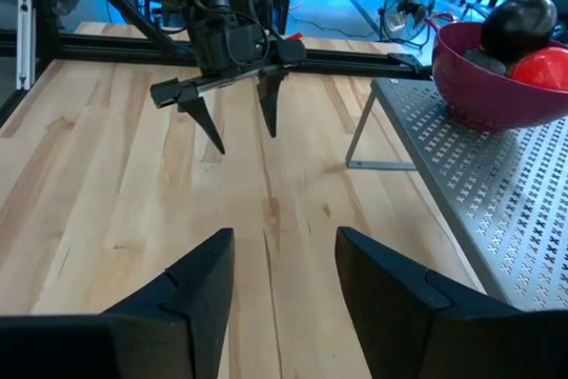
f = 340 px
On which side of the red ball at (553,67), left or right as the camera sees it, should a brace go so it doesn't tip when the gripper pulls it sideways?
left
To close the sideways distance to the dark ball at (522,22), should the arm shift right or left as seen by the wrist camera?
right
